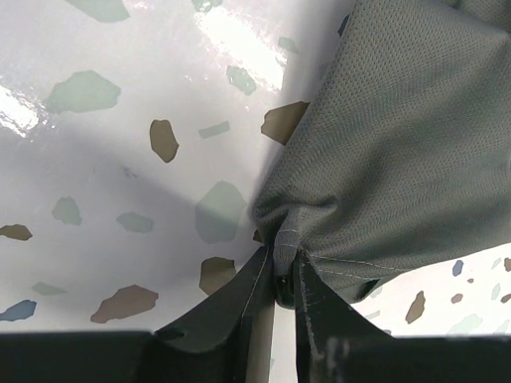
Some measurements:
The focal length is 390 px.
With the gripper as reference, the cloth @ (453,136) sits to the right.
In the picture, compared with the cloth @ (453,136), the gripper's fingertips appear lower.
